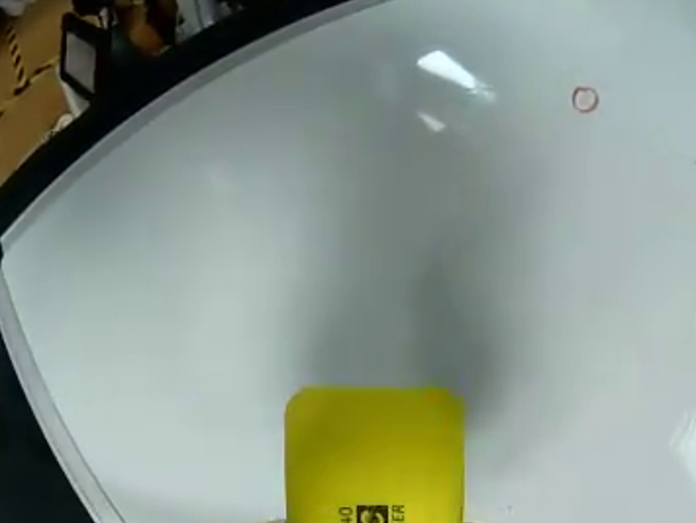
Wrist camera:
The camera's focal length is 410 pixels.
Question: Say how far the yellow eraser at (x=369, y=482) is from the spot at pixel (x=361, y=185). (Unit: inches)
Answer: About 6.0 inches.

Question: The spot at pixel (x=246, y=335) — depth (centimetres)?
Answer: I'd say 18.6 centimetres.

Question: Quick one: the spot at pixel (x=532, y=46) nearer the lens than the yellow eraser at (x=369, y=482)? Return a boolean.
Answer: false

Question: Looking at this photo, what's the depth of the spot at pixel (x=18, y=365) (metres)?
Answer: Estimated at 0.182 metres.

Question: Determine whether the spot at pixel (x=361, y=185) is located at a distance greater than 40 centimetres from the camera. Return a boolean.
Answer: false

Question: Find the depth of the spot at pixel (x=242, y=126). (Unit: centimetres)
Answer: About 22.4 centimetres.

